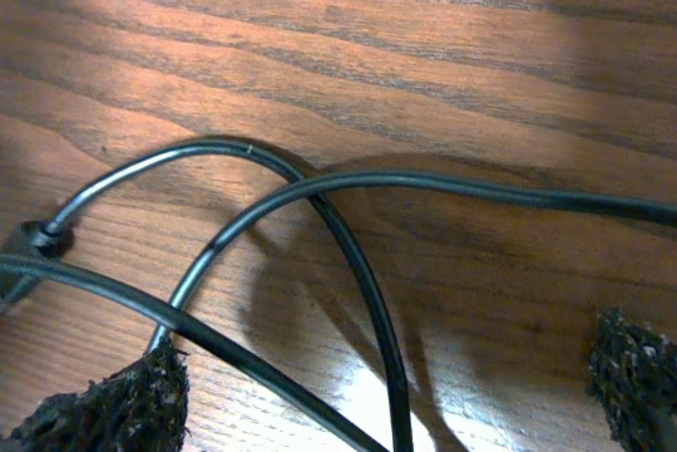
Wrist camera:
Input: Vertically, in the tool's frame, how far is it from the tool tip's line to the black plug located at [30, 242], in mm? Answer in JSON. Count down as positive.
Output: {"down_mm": -13}
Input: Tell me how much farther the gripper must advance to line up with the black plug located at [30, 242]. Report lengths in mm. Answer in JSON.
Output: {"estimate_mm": 40}
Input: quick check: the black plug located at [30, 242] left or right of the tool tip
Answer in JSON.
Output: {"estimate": "left"}
